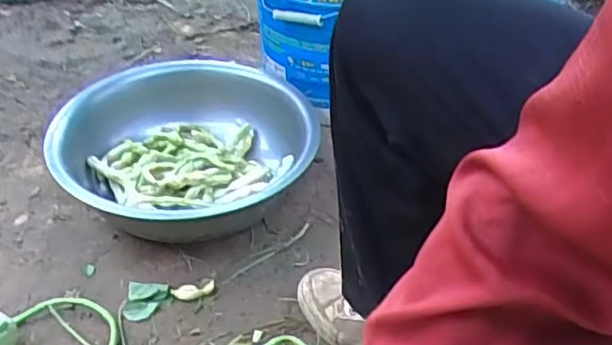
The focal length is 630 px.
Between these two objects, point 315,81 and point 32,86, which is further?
point 32,86

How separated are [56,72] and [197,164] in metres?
0.391

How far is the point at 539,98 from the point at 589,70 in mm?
43

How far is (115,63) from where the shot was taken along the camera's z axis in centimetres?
112.8

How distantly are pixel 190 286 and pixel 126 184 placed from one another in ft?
0.593

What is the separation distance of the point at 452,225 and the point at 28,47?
3.399 feet

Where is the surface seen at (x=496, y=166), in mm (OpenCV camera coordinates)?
(93, -3, 305)

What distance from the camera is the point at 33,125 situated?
98.1 centimetres

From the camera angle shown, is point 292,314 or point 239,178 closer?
point 292,314

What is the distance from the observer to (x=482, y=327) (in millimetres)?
306

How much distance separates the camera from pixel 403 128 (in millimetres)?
435

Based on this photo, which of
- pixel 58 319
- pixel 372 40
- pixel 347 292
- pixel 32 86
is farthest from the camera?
pixel 32 86

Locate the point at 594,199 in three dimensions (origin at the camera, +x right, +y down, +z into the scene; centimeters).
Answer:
(11.6, 1.1, 25.2)

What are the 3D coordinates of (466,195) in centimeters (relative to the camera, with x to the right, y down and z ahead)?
(8.1, 1.1, 31.7)

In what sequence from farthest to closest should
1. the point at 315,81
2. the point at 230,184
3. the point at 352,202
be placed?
the point at 315,81
the point at 230,184
the point at 352,202

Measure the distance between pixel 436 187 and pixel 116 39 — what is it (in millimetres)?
891

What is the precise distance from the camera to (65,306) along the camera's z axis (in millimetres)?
713

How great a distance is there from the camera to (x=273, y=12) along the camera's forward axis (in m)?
0.890

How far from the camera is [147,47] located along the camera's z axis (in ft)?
3.822

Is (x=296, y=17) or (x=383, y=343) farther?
(x=296, y=17)

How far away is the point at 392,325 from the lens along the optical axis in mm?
315

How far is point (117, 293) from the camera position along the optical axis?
29.68 inches

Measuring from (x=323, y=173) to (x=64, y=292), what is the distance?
0.393 meters
